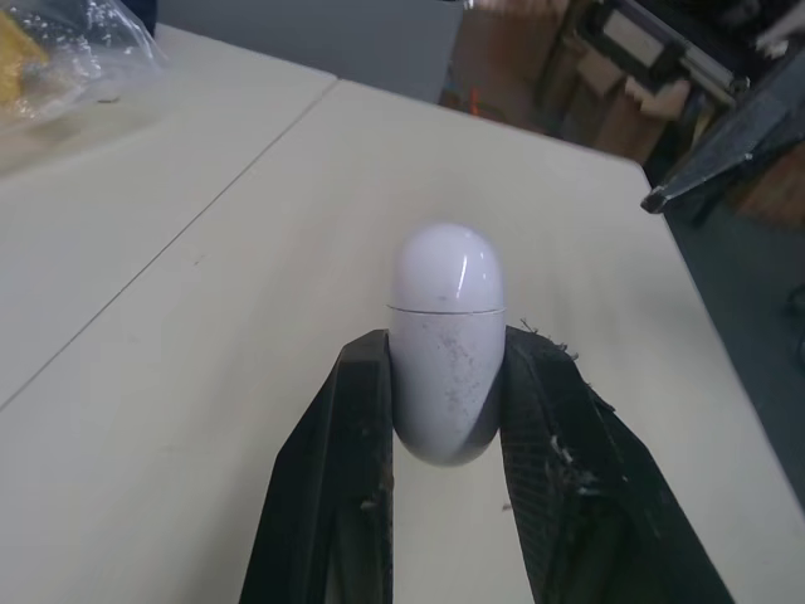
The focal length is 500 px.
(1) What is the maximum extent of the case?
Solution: 4.0 centimeters
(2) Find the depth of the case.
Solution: 7.8 centimeters
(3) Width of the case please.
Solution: 1.9 centimeters
